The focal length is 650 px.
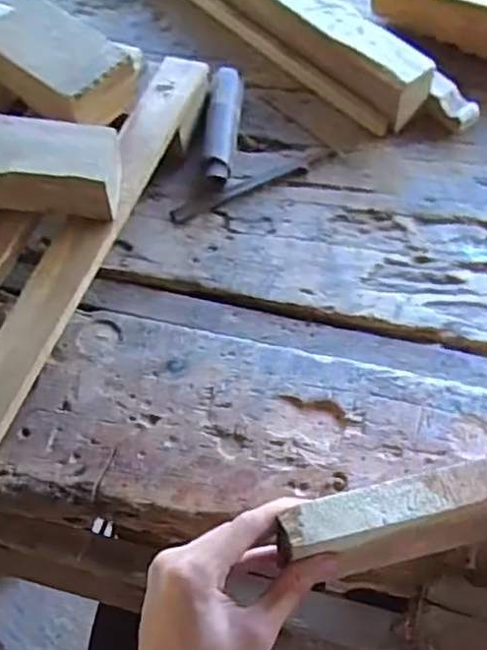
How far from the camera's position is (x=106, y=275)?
1.866ft

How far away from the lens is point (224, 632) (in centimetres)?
32.1

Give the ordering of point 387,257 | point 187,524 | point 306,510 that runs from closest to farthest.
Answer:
point 306,510
point 187,524
point 387,257

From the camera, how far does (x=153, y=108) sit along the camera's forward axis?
60.9 cm

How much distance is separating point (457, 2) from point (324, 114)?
5.95 inches

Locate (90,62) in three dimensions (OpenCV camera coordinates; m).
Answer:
(-0.119, -0.193, 0.568)

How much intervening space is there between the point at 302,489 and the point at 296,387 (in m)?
0.083

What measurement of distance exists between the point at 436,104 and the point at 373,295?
20.0 centimetres

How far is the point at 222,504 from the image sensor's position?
43.1 centimetres

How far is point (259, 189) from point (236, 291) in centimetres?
10.9

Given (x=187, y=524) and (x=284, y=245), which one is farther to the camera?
(x=284, y=245)

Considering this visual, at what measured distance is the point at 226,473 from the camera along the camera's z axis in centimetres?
44.6

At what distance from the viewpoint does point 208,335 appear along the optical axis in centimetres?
52.7

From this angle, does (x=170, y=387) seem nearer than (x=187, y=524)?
No

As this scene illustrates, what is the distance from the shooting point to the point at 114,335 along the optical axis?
0.531 meters

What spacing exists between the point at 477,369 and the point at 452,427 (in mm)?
59

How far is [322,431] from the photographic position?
1.533 feet

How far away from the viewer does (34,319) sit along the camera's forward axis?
485mm

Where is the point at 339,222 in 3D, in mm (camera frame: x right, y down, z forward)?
(81, -79, 589)

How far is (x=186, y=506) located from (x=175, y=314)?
0.565 feet

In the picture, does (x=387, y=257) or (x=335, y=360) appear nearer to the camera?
(x=335, y=360)

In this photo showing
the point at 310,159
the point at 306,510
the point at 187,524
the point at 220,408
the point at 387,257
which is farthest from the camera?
the point at 310,159

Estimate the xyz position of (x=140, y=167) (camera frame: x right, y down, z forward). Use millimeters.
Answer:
(-84, -119, 570)
